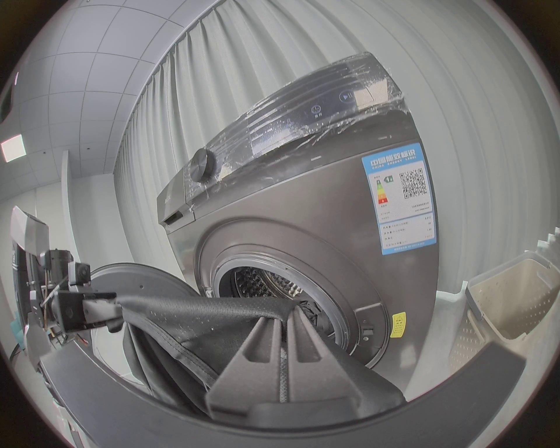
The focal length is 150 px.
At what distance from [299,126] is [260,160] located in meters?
0.065

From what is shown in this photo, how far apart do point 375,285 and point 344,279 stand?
0.042m

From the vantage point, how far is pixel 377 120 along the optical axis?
12.0 centimetres

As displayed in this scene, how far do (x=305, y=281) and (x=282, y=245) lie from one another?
0.217ft

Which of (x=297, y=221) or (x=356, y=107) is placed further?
(x=297, y=221)

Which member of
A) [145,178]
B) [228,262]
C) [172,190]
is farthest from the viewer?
[145,178]

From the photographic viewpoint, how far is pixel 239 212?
233mm

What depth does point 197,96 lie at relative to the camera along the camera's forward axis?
33.19 inches

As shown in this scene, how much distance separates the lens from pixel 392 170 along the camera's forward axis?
13.0 centimetres

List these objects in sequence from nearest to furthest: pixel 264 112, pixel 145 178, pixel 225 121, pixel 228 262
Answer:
pixel 264 112 < pixel 228 262 < pixel 225 121 < pixel 145 178

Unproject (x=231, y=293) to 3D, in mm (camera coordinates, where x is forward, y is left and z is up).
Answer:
(389, 138, -195)

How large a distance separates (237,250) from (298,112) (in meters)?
0.241

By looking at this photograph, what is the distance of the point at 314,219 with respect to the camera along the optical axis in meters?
0.184

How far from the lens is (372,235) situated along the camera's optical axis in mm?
156

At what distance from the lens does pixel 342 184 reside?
15.7cm

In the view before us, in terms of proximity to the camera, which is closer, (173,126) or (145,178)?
(173,126)

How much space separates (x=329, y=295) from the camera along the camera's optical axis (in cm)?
21.0

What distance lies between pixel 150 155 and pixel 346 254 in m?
2.042

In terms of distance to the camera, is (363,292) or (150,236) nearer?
(363,292)

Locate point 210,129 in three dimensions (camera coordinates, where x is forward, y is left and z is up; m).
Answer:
(0.867, 0.478, 0.639)

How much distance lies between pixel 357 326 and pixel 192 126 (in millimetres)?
1386

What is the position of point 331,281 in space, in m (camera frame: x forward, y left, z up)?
(0.203, -0.073, -0.082)

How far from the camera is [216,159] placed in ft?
0.738
